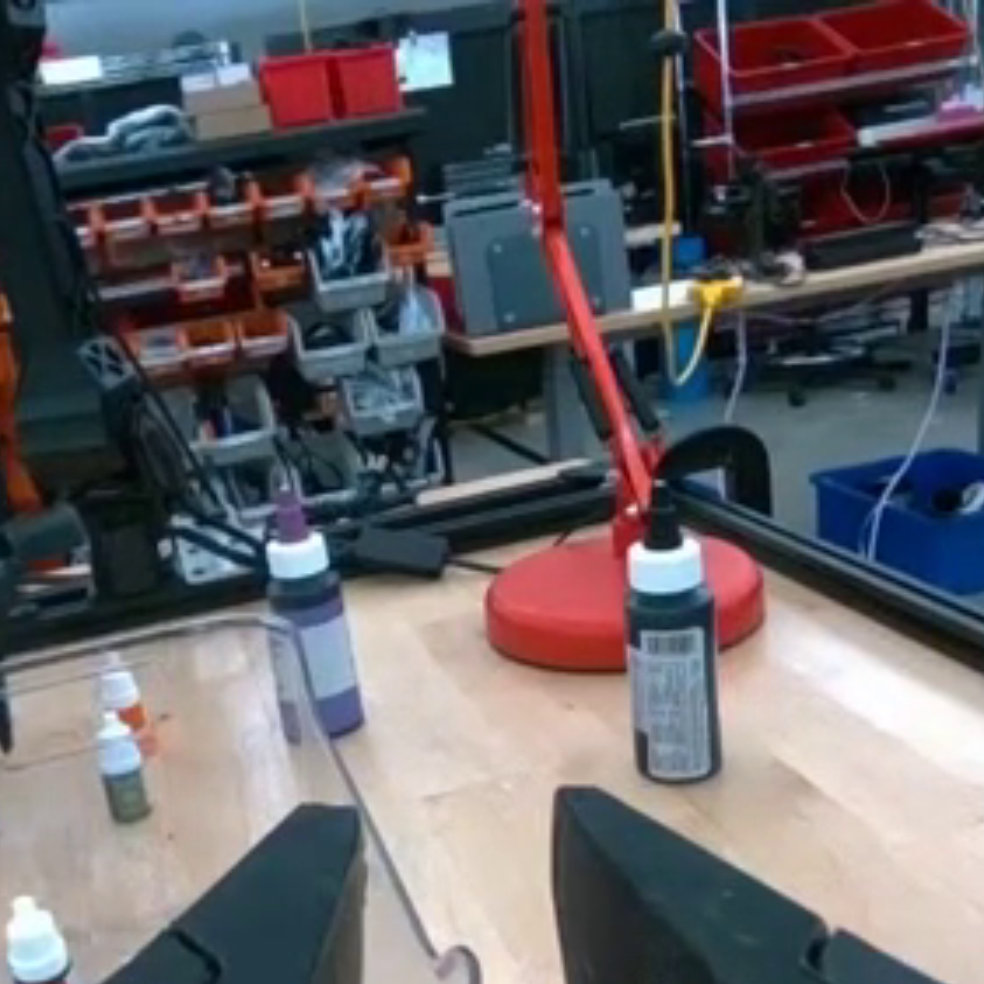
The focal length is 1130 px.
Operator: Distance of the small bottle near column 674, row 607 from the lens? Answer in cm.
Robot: 43.9 cm
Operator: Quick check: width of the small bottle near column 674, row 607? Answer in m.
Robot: 0.033 m
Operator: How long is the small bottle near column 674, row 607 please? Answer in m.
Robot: 0.117 m
